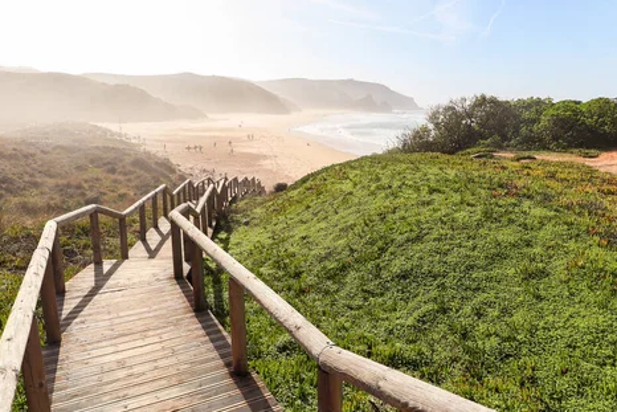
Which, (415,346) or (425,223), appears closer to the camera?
(415,346)

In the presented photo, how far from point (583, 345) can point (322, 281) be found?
349 centimetres

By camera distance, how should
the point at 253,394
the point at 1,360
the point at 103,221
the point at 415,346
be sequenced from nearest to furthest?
the point at 1,360 → the point at 253,394 → the point at 415,346 → the point at 103,221

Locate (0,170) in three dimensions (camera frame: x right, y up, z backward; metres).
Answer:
(-14.01, 1.63, -17.81)

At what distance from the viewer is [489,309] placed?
4.91 m

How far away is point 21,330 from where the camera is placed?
7.72ft

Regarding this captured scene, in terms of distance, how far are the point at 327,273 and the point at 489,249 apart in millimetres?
2518

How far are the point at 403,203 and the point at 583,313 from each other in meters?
4.06

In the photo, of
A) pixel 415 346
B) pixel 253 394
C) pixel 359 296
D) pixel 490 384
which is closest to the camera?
pixel 253 394

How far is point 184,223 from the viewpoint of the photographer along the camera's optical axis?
481 centimetres

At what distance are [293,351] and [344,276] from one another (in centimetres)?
192

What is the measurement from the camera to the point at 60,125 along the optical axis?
168ft

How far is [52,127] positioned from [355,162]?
4671cm

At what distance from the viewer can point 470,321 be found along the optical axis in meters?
4.79

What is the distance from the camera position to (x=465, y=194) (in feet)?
26.0

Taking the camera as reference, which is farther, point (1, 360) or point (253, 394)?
point (253, 394)

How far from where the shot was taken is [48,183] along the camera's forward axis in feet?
58.3

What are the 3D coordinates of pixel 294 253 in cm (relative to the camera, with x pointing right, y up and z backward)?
(-27, -92, -760)

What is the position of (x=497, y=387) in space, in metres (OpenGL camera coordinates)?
(1.81, -1.74, -3.83)

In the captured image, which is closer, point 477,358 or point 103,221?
point 477,358

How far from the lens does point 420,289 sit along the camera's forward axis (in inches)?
220

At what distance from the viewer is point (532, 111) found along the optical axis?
2288cm

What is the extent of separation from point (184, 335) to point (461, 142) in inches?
854
